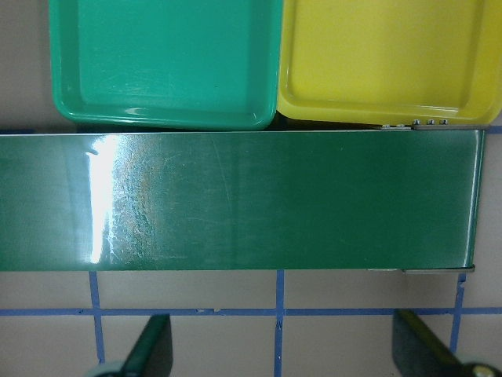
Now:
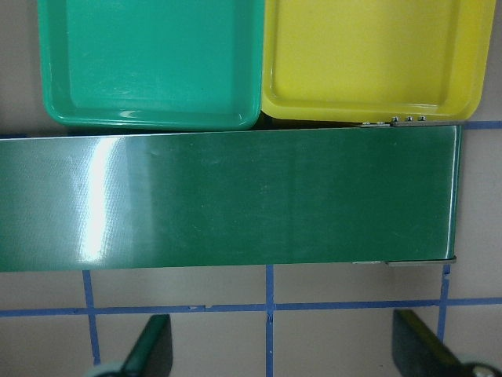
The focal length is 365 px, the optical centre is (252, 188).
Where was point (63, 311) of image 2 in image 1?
[68, 311]
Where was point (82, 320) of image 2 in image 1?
[88, 321]
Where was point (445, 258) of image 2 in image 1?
[463, 266]
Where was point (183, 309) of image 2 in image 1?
[191, 312]
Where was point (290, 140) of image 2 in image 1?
[306, 141]
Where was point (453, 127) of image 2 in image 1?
[476, 132]
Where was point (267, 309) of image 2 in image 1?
[276, 314]
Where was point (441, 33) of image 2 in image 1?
[464, 33]
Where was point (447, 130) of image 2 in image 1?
[469, 135]
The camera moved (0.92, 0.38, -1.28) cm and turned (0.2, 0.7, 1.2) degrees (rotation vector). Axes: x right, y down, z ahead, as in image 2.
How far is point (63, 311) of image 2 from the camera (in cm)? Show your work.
In image 1: (68, 311)
Lens distortion: small
Without the rotation = (68, 311) rotated by (-0.2, -0.7, -1.2) degrees = (65, 317)
Parallax in y = 317 − 311 = 6 px, too small to triangulate
Depth by eye ≈ 49.8 cm
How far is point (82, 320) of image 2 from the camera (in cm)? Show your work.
In image 1: (88, 321)
Lens distortion: small
Without the rotation = (88, 321) rotated by (-0.2, -0.7, -1.2) degrees = (85, 327)
Parallax in y = 327 − 320 = 7 px, too small to triangulate
Depth by eye ≈ 50.1 cm
